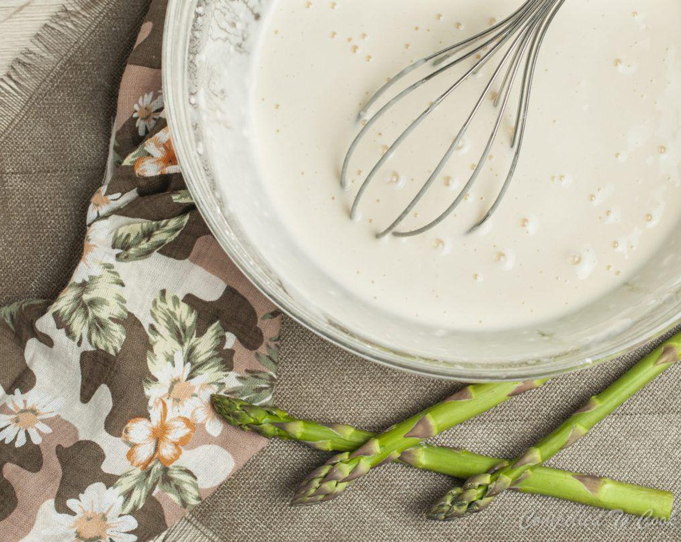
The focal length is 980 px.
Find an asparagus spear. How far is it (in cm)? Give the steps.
Pixel: (447, 459)
Endpoints: (216, 408), (669, 507)
Apparent size = sqrt((669 - 216)**2 + (507 - 408)**2) = 464 px
Actual size ~ 17.8 cm
Depth = focal length * actual size / apparent size = 980 * 17.8 / 464 = 37.6 cm
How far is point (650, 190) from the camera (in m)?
0.357
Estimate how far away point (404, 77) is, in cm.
35.4
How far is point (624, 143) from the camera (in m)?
0.353
